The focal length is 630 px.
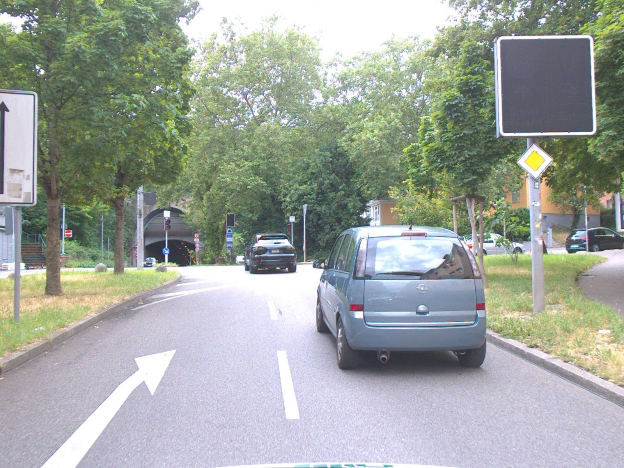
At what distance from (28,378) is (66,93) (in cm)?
794

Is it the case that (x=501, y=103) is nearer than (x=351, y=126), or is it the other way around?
(x=501, y=103)

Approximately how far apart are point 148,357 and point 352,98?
49662 mm

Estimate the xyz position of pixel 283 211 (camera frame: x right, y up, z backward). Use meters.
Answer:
(-2.34, 1.79, -51.96)

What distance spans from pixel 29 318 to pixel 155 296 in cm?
583

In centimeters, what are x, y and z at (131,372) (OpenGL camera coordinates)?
(-199, -145, -693)

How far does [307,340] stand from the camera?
905 cm

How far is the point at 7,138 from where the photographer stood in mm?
9097

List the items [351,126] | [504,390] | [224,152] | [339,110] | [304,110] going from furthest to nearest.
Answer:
[224,152], [304,110], [339,110], [351,126], [504,390]

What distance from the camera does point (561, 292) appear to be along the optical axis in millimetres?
13065

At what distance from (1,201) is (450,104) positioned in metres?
9.85

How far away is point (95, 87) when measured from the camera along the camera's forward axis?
1292 centimetres

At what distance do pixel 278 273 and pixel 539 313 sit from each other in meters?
17.9

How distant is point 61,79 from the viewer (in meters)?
11.2

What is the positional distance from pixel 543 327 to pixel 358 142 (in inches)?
1451

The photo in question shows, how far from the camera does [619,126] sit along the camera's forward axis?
36.7ft

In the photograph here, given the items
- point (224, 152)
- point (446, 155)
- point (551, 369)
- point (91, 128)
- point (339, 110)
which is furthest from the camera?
point (224, 152)

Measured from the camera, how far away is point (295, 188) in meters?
49.1

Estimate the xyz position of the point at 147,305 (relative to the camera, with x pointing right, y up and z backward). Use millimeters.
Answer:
(-3537, -1461, -13553)

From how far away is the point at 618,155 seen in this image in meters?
10.7

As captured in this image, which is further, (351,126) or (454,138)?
(351,126)

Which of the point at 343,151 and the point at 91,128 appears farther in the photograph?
the point at 343,151

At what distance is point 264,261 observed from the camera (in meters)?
25.7
